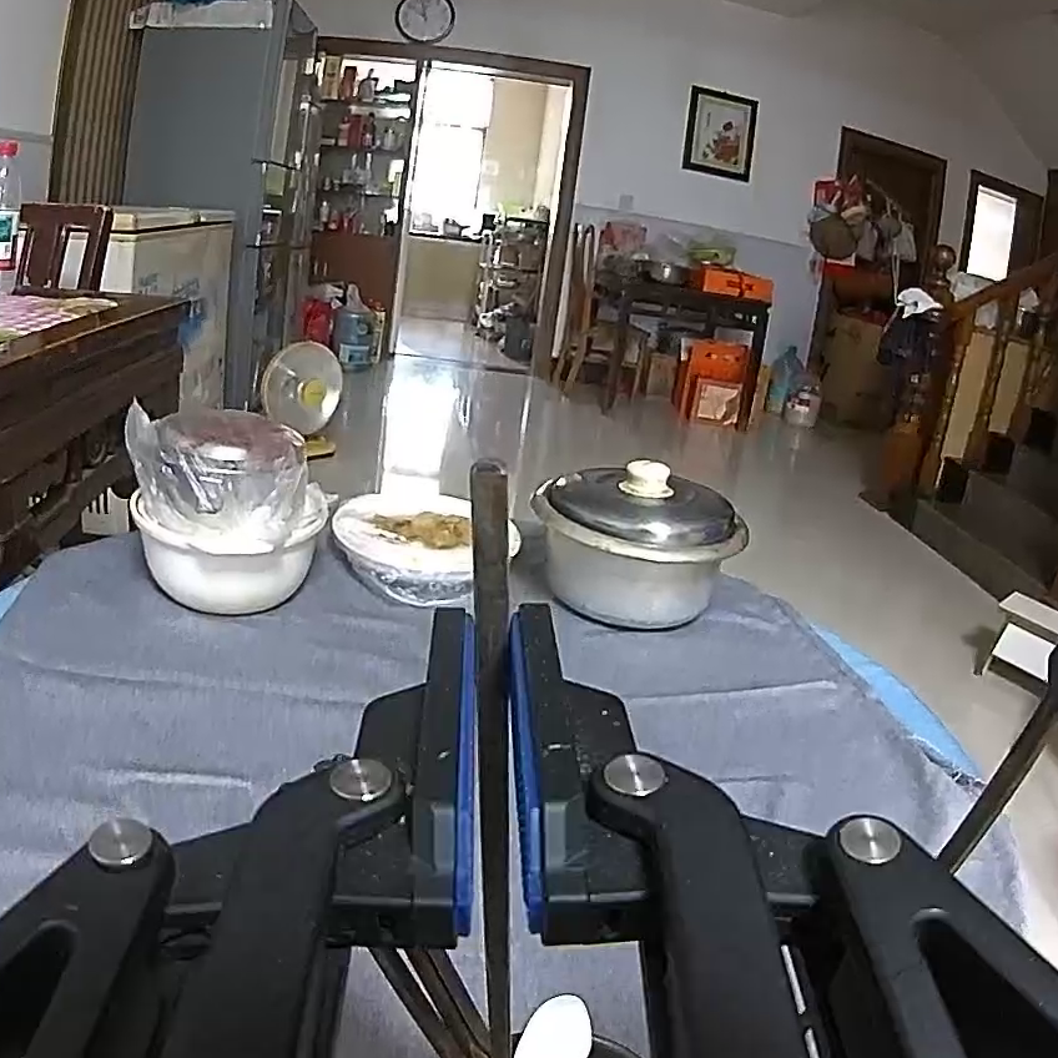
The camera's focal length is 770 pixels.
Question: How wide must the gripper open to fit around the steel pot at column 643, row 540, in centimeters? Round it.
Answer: ~20 centimeters

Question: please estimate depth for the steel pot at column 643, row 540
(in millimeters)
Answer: ~687 millimeters

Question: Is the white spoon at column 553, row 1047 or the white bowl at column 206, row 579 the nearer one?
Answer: the white spoon

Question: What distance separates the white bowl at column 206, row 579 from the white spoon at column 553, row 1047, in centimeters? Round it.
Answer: ~50 centimeters

